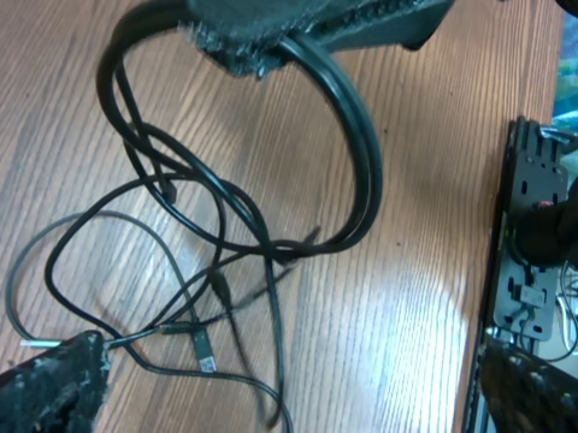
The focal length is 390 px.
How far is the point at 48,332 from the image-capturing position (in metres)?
0.34

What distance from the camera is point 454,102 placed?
0.47 meters

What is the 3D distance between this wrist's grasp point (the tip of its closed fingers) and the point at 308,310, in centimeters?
29.3

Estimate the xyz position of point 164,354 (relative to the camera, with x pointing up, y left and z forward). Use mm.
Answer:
(-123, 110, 350)

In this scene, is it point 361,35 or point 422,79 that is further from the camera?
point 422,79

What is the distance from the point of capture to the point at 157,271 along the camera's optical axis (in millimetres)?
364

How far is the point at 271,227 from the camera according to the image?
1.287ft

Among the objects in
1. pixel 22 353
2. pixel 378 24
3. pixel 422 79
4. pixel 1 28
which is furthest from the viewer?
pixel 422 79

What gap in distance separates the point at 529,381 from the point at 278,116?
1.229 feet

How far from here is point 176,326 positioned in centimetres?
35.7

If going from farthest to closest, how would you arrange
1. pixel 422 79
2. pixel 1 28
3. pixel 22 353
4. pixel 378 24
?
pixel 422 79
pixel 1 28
pixel 22 353
pixel 378 24

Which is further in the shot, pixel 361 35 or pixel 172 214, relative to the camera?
pixel 172 214

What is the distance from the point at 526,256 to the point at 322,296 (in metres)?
0.21

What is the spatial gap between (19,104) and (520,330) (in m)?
0.53

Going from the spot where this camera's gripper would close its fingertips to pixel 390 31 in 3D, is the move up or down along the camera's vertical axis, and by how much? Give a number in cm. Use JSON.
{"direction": "up", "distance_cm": 9.1}

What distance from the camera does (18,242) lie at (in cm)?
34.8

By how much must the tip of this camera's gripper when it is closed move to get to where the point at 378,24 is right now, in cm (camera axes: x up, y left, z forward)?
(8.9, -2.4, 1.6)

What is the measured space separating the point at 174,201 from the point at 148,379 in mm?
161

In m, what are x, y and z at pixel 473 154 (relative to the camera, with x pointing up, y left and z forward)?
(0.073, -0.219, 0.455)

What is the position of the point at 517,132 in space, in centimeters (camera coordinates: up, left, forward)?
(9.9, -27.1, 45.3)

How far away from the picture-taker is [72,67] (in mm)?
389

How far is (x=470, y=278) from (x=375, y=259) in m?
0.11

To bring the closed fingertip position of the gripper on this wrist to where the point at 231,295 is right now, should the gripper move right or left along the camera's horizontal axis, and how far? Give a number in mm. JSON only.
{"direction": "left", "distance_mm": 56}

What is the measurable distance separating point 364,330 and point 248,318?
0.380 feet

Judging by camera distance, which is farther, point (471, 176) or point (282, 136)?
point (471, 176)

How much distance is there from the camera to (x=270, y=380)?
0.36 m

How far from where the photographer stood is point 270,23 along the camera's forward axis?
0.09 meters
